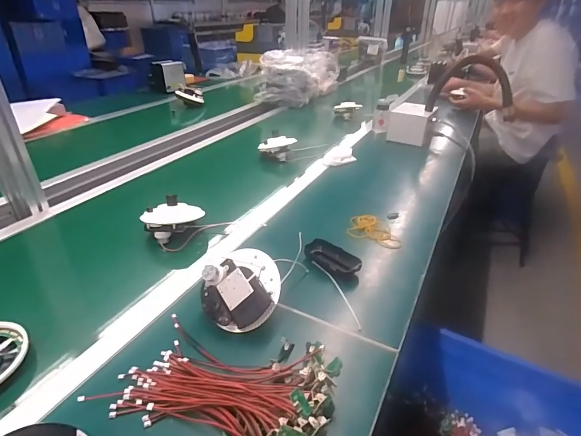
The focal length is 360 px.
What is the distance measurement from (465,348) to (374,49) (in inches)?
93.54

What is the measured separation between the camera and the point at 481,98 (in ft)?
5.05

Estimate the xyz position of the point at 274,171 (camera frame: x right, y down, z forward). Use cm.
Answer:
(-5.0, -14.3, 112.4)

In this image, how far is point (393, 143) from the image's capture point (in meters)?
1.24

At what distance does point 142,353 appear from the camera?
50.3 centimetres

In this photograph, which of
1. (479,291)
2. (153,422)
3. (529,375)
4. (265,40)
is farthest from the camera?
(265,40)

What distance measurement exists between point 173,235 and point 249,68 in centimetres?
176.2

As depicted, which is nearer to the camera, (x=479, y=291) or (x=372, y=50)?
(x=479, y=291)

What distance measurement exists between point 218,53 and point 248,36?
285 millimetres

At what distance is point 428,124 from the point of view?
119.1cm

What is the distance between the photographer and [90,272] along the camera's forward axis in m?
1.04

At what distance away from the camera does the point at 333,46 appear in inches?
80.83

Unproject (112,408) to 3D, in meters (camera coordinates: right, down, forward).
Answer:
(-0.213, 0.228, 0.433)

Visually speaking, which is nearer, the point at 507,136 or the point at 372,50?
the point at 507,136

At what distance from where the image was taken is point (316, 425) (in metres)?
0.39

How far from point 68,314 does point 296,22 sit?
1.52 meters

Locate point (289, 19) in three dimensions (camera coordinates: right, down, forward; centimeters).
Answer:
(-0.3, -94.4, 172.5)

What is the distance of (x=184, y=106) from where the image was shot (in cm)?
160.0

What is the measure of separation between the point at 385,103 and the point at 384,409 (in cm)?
99.9

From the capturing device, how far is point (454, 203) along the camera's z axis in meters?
1.23

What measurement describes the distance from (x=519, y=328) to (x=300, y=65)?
1.44 metres

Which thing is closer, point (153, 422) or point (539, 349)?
point (153, 422)

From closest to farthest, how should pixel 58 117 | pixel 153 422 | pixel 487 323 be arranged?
1. pixel 153 422
2. pixel 58 117
3. pixel 487 323
